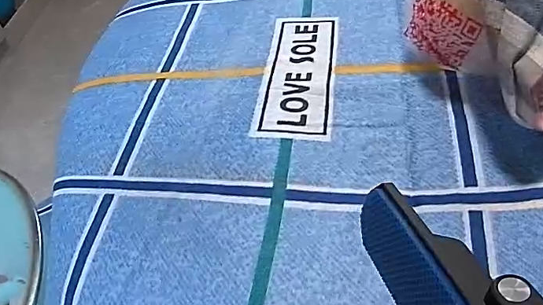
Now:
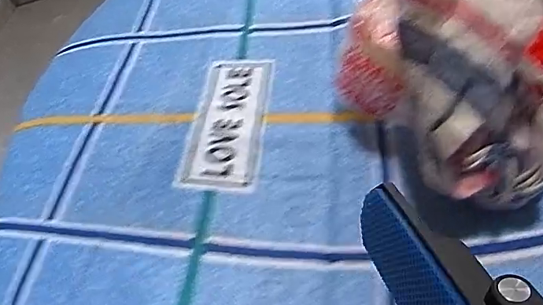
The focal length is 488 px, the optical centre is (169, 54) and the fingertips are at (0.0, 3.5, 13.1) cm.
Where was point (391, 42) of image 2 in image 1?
out of view
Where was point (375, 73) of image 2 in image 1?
[449, 16]
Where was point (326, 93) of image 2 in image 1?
[394, 46]
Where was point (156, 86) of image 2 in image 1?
[220, 43]
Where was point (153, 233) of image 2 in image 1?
[229, 183]
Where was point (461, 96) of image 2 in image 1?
[537, 30]
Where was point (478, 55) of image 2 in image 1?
out of view
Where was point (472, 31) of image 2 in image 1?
out of view
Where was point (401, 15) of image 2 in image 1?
out of view
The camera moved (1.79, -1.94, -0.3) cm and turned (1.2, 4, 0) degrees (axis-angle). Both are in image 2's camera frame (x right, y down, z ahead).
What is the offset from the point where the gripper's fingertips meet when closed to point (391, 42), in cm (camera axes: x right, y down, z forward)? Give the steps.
In image 1: out of view, so can't triangulate
Estimated depth ≈ 17.2 cm
Right of the camera ≈ 8.5 cm
Down from the camera ≈ -0.4 cm
From the fingertips = (right, down, depth) - fingertips = (8.5, -0.4, 17.2) - (0.0, 3.5, 13.1) = (8.5, -3.9, 4.1) cm
Between the fingers? no
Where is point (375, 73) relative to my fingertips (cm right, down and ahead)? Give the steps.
In image 1: (449, 16)
Lens distortion: too large to triangulate
Estimated depth ≈ 18.2 cm
Right of the camera ≈ 8.2 cm
Down from the camera ≈ 0.8 cm
From the fingertips = (right, down, depth) - fingertips = (8.2, 0.8, 18.2) - (0.0, 3.5, 13.1) = (8.2, -2.7, 5.1) cm
Between the fingers? no
